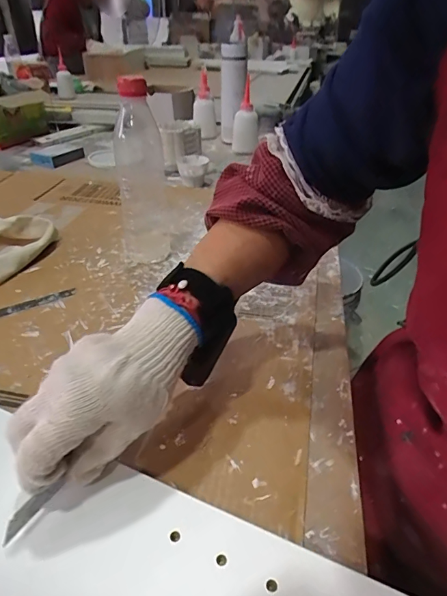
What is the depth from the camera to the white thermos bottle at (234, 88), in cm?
107.5
